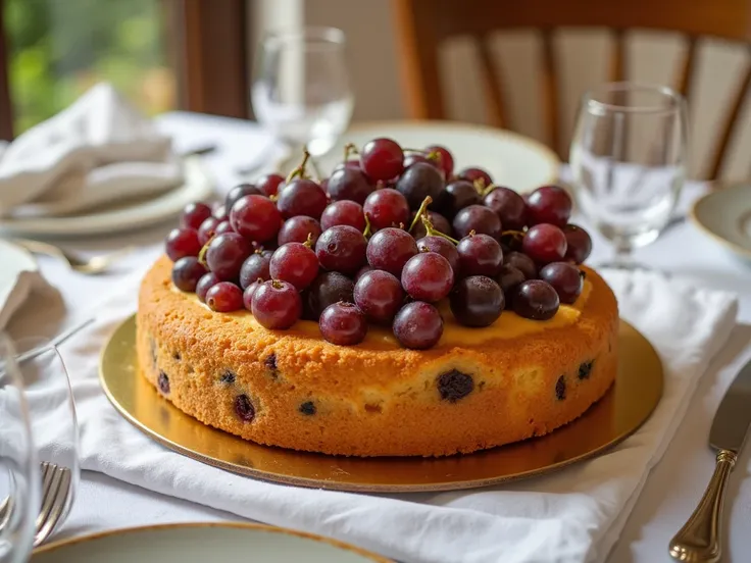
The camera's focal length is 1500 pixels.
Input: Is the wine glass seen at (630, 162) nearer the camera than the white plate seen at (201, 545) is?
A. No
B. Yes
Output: A. No
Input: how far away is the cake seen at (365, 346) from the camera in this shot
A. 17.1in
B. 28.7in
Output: B. 28.7in
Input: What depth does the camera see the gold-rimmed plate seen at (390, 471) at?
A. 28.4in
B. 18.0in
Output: A. 28.4in
